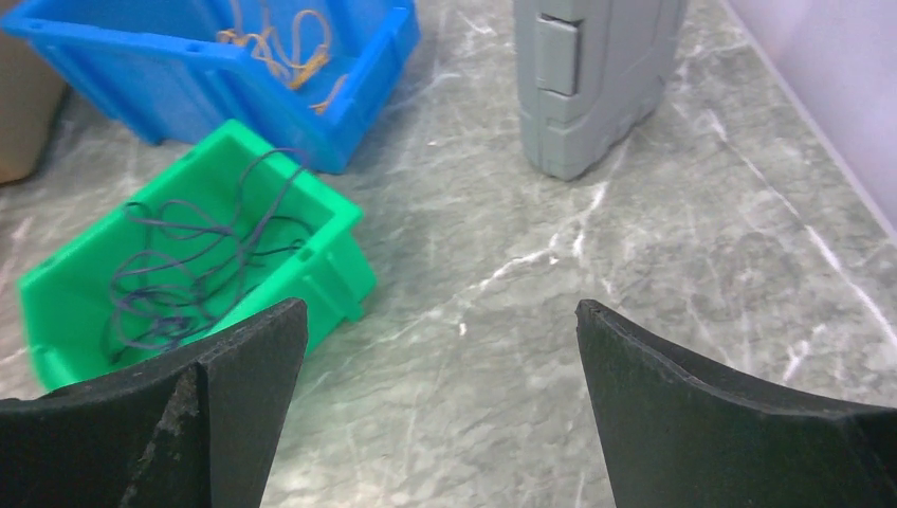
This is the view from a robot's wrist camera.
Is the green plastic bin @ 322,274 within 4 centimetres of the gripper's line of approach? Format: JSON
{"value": false}

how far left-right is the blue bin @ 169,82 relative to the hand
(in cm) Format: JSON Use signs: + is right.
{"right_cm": -18.7}

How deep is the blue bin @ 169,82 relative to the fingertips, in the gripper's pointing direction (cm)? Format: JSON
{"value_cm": 20.0}

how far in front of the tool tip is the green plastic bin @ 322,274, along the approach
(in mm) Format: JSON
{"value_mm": 58}

